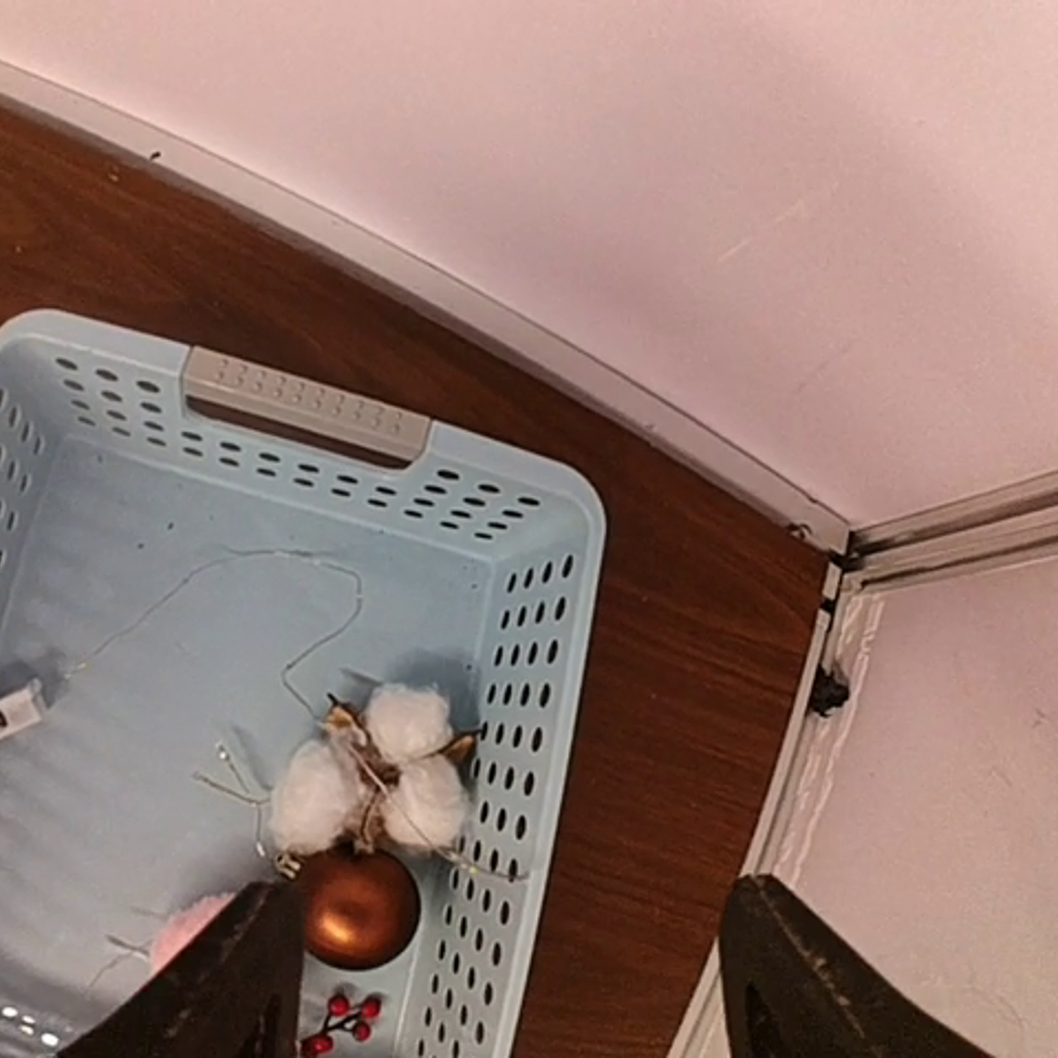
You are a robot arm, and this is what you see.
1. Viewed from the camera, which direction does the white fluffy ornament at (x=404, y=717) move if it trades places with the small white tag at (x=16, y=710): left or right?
left
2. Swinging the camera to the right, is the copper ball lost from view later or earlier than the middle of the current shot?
earlier
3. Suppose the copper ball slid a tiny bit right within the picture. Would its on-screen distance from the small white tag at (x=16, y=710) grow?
yes
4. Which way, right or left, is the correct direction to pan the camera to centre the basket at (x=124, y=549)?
left
